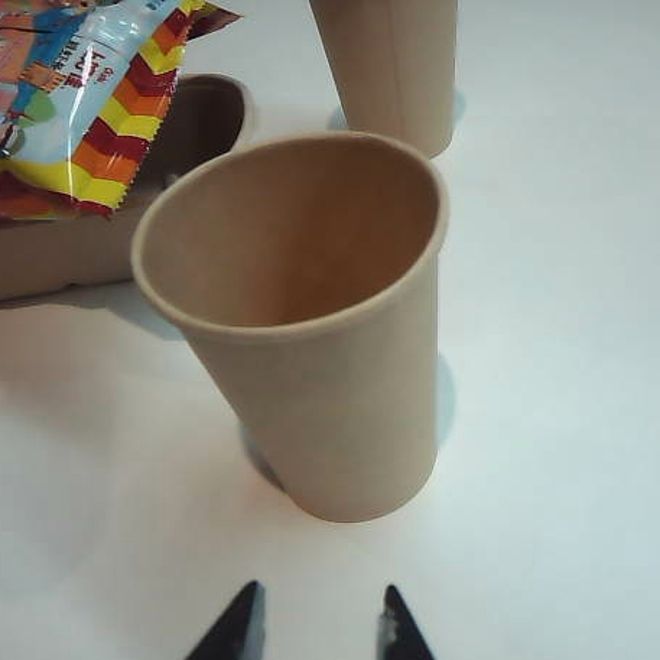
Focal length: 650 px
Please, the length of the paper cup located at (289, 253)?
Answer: ~97 millimeters
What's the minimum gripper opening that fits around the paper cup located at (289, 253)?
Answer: ~62 millimeters
